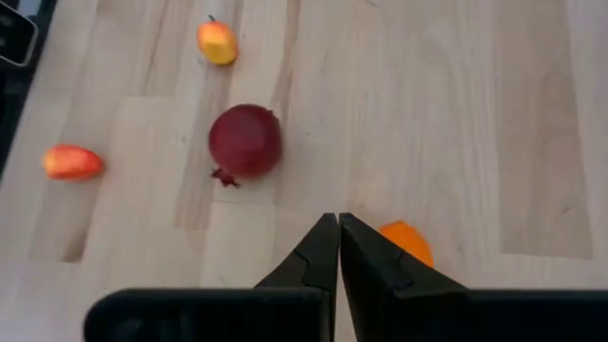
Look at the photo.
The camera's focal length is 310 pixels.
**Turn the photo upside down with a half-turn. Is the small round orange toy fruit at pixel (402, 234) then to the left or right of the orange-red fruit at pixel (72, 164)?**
Left.

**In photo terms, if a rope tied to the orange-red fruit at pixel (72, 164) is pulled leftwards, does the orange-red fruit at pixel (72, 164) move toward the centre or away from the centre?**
Away from the centre.

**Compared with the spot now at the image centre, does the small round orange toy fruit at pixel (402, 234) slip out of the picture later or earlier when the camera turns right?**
Later.

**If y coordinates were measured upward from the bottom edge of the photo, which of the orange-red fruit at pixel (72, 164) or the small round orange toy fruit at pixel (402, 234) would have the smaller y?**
The small round orange toy fruit.

